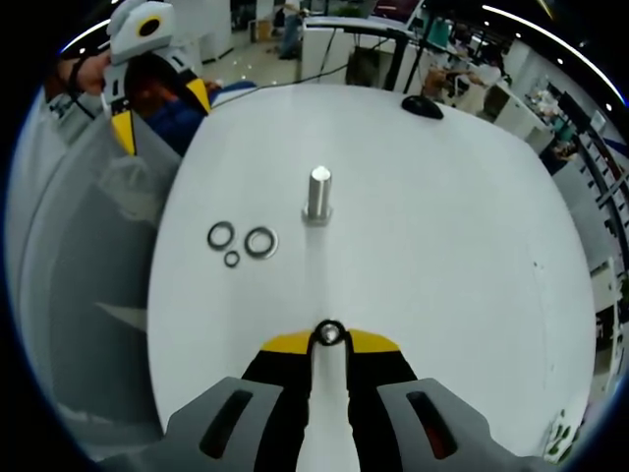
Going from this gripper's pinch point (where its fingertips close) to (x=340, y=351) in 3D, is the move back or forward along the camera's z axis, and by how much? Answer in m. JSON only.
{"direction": "forward", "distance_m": 0.044}

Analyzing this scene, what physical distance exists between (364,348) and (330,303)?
0.107 m

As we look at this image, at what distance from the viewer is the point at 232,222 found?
0.723 feet

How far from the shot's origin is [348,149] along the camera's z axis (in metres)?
0.287

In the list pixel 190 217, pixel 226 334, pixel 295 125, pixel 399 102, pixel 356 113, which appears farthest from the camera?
pixel 399 102

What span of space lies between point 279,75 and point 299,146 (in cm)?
275.3

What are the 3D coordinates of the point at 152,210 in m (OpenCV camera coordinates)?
(-0.250, -0.042, 0.231)

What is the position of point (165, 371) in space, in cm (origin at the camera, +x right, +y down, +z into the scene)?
(-16.5, 13.9, 13.8)

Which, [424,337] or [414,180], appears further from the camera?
[414,180]

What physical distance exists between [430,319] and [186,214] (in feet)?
1.015

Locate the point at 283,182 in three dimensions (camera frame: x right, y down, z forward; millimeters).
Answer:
(-47, -71, 250)

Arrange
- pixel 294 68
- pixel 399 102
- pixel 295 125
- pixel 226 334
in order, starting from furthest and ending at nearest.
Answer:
pixel 294 68
pixel 399 102
pixel 295 125
pixel 226 334

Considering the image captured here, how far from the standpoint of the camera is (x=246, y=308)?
18.1 cm

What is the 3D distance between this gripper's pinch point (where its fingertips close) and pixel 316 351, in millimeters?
59

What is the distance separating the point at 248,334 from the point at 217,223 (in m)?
0.127

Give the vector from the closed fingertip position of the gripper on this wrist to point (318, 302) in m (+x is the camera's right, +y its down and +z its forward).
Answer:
(-0.007, -0.003, 0.064)

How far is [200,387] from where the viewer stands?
0.138 meters

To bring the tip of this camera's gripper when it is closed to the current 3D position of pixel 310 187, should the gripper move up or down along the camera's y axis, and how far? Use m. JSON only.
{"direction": "up", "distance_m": 0.109}

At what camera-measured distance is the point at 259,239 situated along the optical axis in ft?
0.700

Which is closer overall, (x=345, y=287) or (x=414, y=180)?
(x=345, y=287)

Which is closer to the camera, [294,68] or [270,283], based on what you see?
[270,283]

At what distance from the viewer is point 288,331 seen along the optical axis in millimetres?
175

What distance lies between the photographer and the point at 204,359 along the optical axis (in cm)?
15.3

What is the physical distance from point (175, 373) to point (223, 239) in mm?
160

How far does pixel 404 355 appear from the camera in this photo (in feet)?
0.555

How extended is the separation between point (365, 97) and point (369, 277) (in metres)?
0.397

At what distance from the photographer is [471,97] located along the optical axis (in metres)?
1.218
